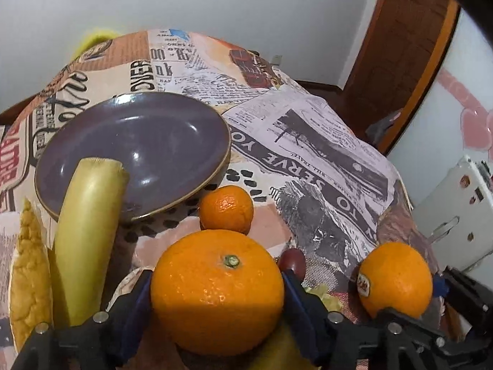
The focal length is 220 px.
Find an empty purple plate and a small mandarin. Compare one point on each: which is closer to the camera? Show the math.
Empty purple plate: at (154, 144), depth ≈ 20.2 cm
Small mandarin: at (226, 209), depth ≈ 13.5 cm
Compare the depths: 13.5 < 20.2
Answer: small mandarin
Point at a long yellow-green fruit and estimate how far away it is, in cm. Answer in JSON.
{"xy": [88, 237], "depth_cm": 9.6}
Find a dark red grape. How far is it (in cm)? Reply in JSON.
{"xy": [293, 260], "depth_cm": 13.1}
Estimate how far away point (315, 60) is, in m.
1.433
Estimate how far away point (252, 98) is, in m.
0.278
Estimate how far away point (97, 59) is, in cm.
32.3
